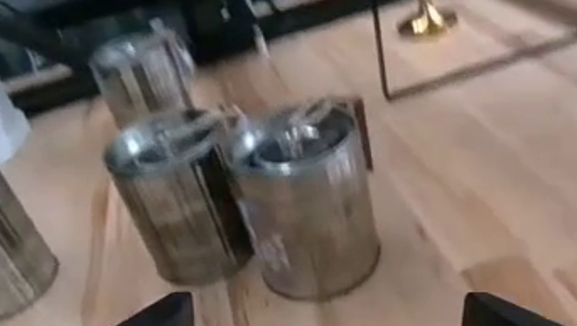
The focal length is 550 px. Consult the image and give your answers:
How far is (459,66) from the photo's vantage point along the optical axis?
53.3 centimetres

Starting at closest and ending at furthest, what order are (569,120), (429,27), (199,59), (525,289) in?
(525,289) < (569,120) < (429,27) < (199,59)

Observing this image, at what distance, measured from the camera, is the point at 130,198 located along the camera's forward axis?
32.4 cm

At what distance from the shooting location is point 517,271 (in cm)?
30.2

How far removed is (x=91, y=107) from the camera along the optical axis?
26.72 inches

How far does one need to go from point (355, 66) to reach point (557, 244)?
12.81 inches

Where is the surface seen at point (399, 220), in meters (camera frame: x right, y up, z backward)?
(0.073, -0.039, -0.362)

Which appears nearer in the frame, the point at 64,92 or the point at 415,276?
the point at 415,276

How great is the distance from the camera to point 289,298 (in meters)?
0.322

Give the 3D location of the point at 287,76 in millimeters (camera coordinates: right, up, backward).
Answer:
(-1, 92, -610)

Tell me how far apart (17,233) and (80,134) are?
266 millimetres

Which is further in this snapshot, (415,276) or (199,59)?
(199,59)

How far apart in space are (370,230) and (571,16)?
0.490 feet

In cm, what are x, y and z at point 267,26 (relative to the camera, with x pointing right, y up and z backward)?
(-2.7, 17.4, -72.4)

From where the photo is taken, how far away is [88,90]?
712mm

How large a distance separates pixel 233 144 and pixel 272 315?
10.2 cm

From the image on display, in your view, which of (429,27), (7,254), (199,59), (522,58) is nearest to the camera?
(7,254)

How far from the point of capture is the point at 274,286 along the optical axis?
12.82 inches

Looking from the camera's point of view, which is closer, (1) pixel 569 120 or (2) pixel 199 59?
(1) pixel 569 120

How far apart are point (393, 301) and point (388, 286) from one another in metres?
0.013

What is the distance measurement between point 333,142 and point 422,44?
353 mm

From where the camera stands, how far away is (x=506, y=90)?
47.6 centimetres

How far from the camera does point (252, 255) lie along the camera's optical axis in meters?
0.362
